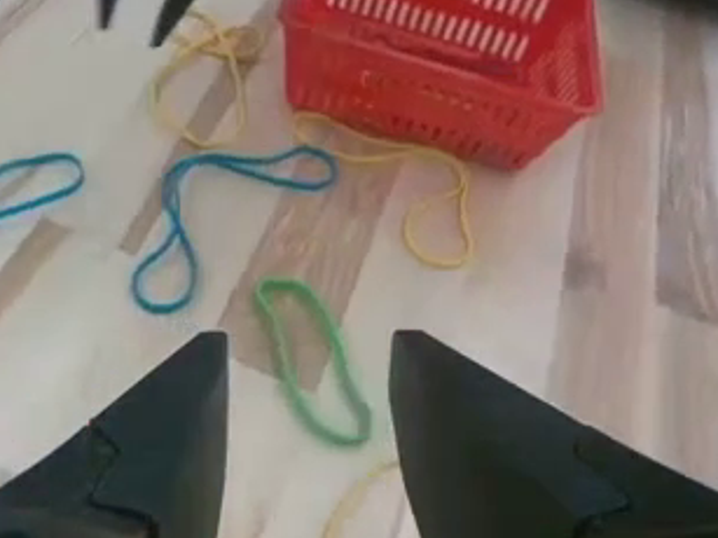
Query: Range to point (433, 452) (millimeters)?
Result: 92 mm
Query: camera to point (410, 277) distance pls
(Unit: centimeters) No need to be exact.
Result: 34 cm
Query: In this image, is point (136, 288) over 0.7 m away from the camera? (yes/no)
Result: no
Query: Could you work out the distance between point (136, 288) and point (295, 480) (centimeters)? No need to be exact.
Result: 10 cm
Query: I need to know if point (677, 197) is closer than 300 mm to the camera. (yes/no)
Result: no
